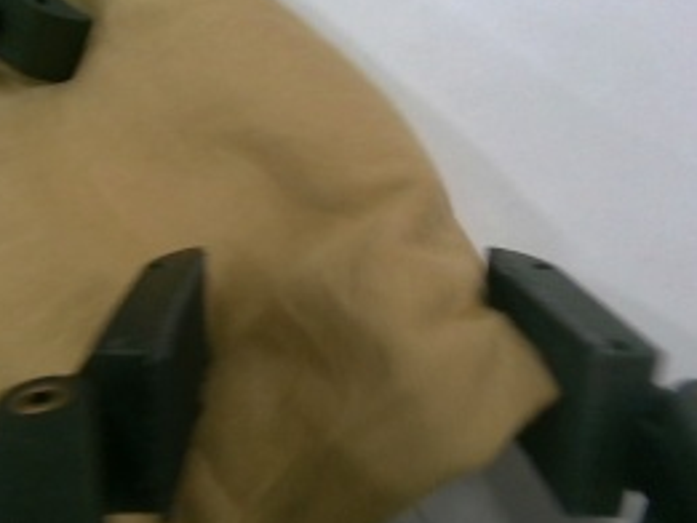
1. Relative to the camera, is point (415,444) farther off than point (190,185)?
no
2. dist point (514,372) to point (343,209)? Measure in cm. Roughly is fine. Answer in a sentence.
The direct distance between point (514,372) and point (343,209) works out to 4 centimeters.
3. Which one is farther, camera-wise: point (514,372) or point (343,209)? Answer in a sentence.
Between point (343,209) and point (514,372), the one that lies farther from the camera is point (343,209).
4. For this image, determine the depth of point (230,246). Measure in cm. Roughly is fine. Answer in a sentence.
From where the picture was taken, point (230,246) is about 11 centimeters away.
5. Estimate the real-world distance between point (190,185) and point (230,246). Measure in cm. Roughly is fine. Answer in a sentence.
A straight line from point (190,185) to point (230,246) would be 2 centimeters long.
